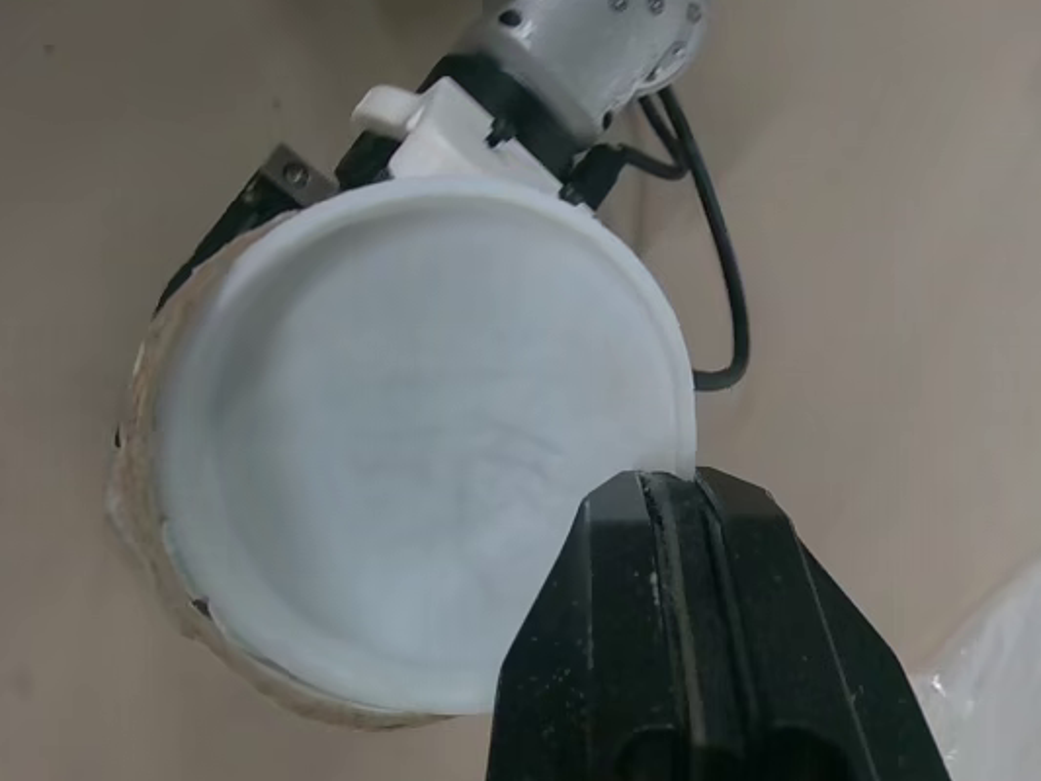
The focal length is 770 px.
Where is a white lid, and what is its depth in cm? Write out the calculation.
Pixel: (403, 389)
Opposite edges: (231, 638), (591, 218)
Span in the image = √((591 - 231)² + (638 - 218)²) = 553 px
Real span ≈ 6.7 cm
Depth = focal length × real span / span in the image = 770 × 6.7 / 553 = 9.3 cm
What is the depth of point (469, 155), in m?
0.17
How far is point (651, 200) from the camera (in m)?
0.30
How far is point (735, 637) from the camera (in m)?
0.06
